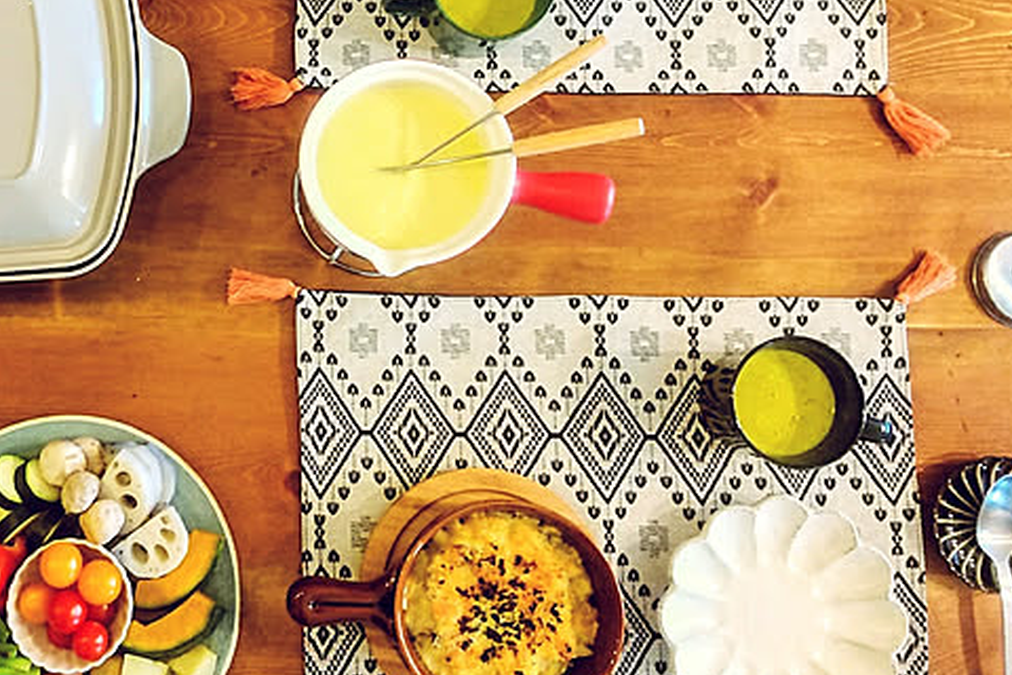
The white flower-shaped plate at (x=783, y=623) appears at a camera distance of 1.3 meters.
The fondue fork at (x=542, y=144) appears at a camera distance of 1.2 meters.
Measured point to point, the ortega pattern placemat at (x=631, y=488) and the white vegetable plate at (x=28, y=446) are 0.4 meters apart.
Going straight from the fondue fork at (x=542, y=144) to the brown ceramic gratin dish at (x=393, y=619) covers 0.3 meters.
